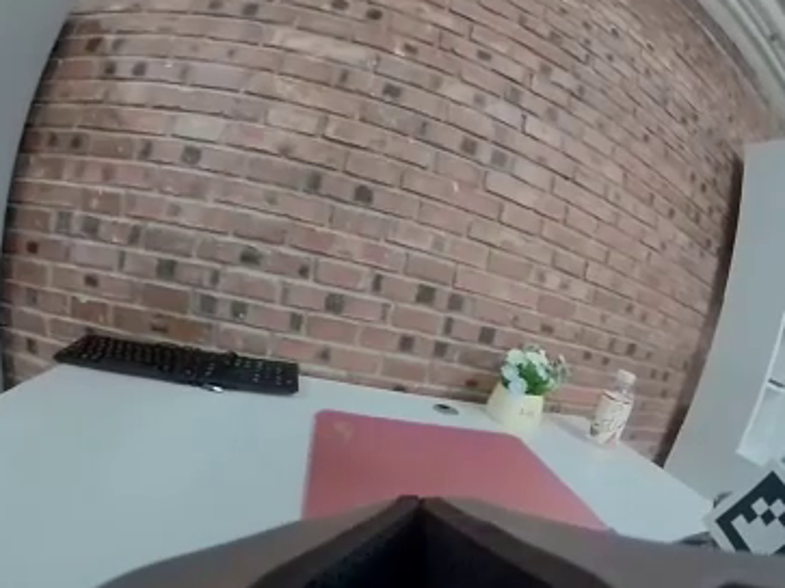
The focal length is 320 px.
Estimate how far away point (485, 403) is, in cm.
84.1
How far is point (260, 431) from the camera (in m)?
0.427
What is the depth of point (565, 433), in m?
0.730
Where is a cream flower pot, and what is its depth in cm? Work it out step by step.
Position in the image: (515, 411)
Opposite edges: (487, 402), (539, 418)
Apparent size = sqrt((539 - 487)**2 + (418 - 402)**2) = 54 px
Actual size ~ 12.3 cm
Depth = focal length * actual size / apparent size = 320 * 12.3 / 54 = 72.9 cm
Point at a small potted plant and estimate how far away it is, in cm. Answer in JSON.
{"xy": [530, 372], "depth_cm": 66.1}
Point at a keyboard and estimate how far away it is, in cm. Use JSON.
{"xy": [184, 366], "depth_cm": 49.7}
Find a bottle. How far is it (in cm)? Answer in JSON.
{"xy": [617, 403], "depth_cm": 65.7}
